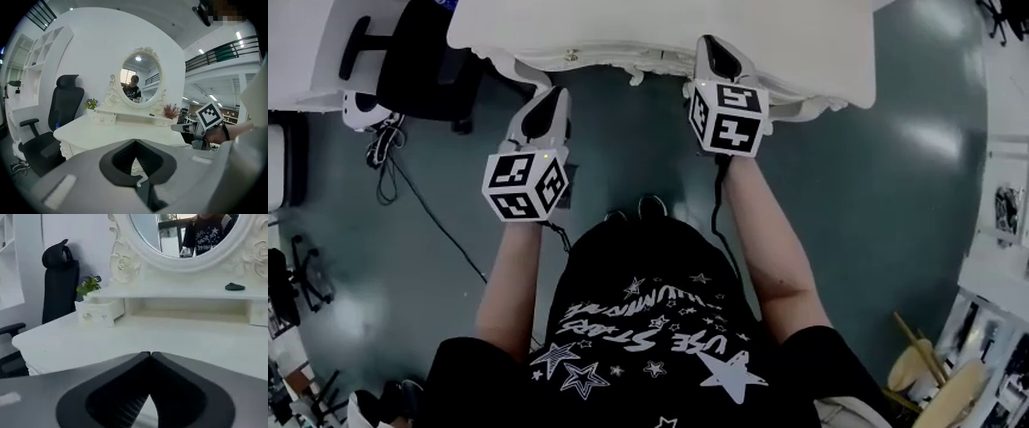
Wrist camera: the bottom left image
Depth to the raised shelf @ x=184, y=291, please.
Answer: 40.3 centimetres.
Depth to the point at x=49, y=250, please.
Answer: 87.4 centimetres.
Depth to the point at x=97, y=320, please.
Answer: 48.2 centimetres.
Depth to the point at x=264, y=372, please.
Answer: 19.2 centimetres.
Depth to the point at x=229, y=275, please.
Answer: 37.8 centimetres.
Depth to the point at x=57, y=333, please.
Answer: 47.2 centimetres.
